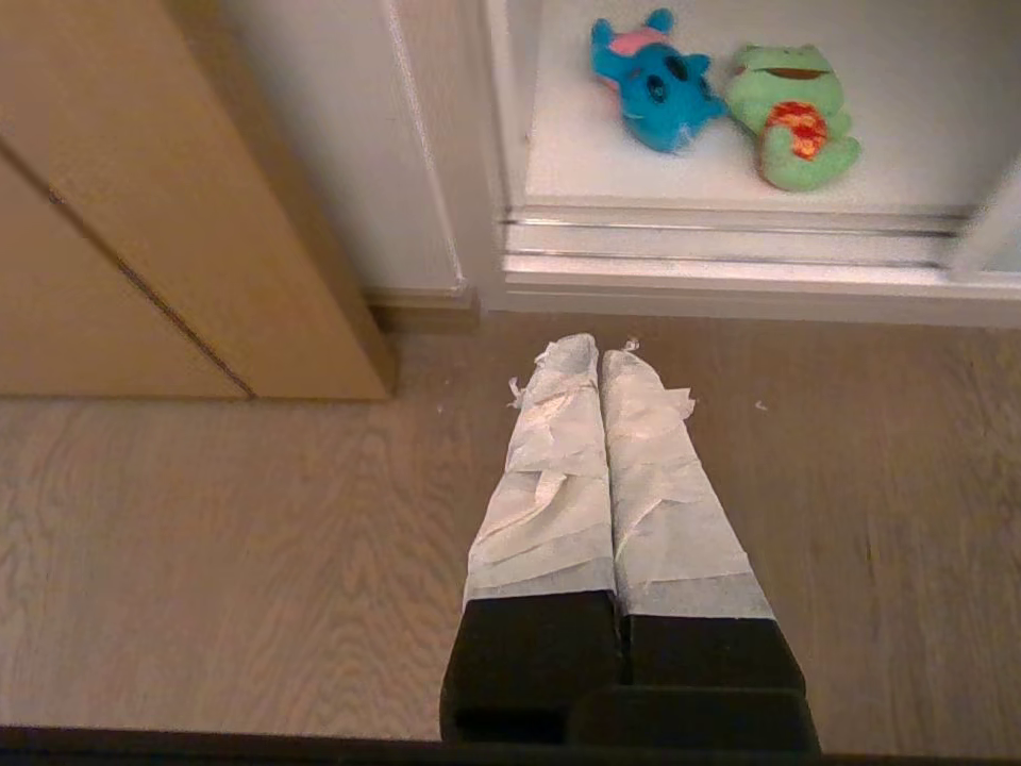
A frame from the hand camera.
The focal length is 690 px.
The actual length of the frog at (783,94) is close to 17.7 cm.
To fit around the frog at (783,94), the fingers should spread 11.0 cm.
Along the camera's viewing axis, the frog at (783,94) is 76.0 cm out.
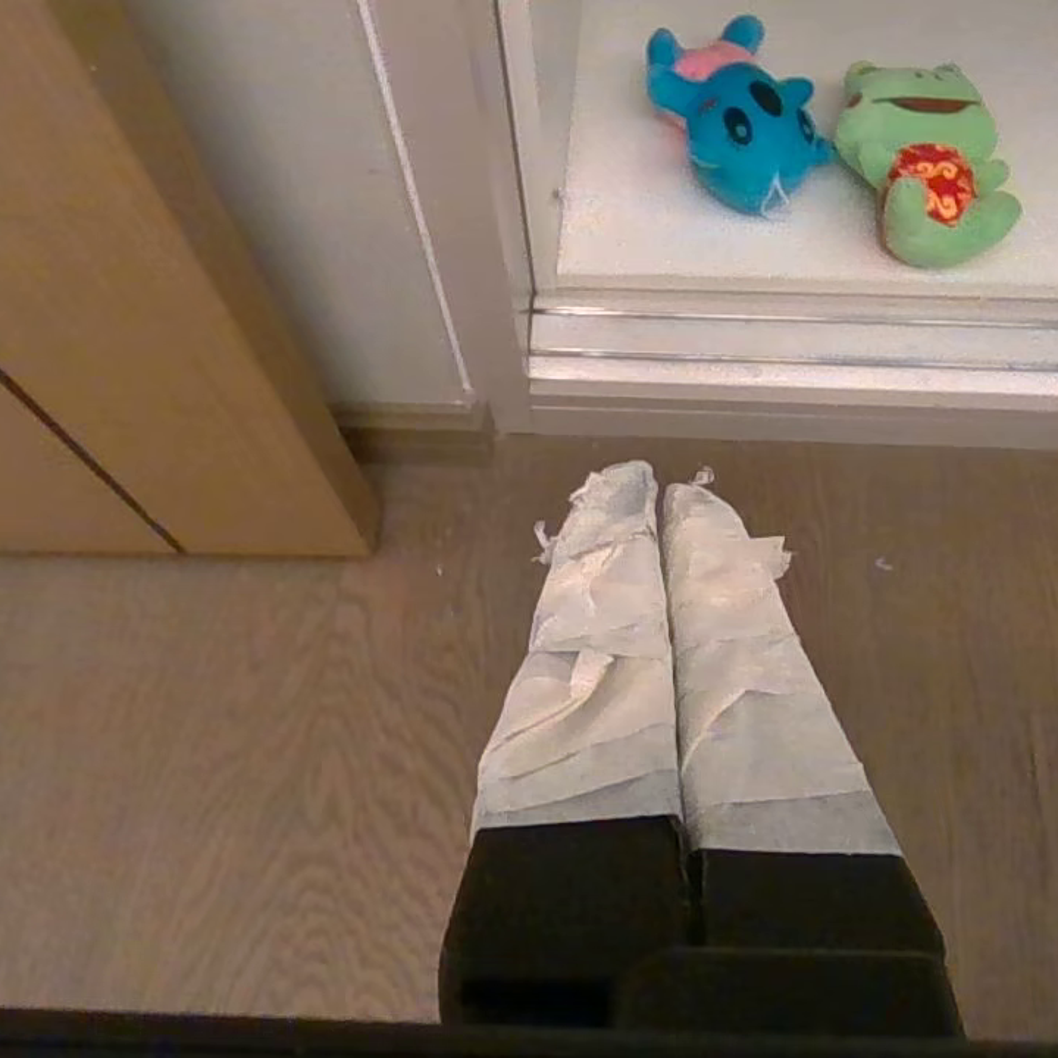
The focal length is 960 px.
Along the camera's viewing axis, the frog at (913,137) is 76.0 cm out.
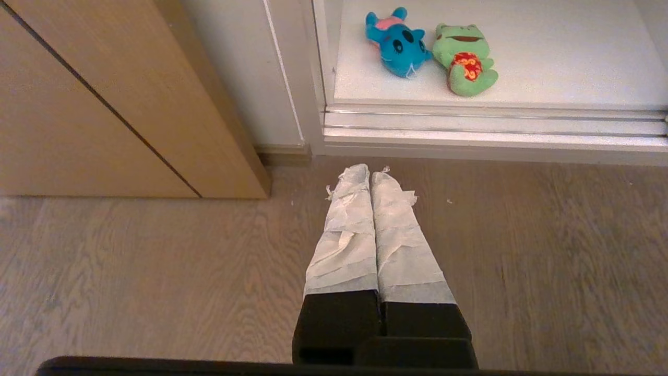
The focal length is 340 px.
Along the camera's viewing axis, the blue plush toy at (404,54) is 76.9 cm out.
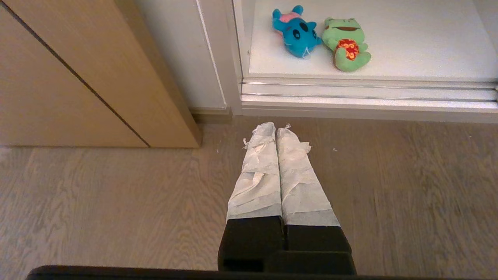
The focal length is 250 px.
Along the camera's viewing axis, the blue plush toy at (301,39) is 76.9 cm out.
